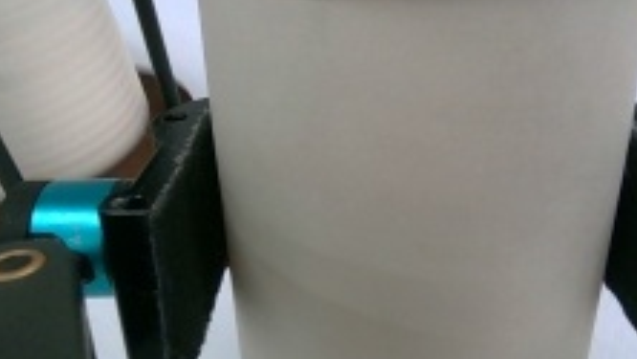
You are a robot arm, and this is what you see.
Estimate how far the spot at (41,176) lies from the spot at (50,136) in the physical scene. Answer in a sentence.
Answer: I get 0.015 metres.
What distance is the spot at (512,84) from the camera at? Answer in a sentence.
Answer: The camera is 0.062 metres from the spot at (512,84).
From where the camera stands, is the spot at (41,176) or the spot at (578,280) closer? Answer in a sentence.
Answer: That would be the spot at (578,280).
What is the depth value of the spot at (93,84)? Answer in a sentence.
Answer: It's roughly 0.213 metres from the lens.
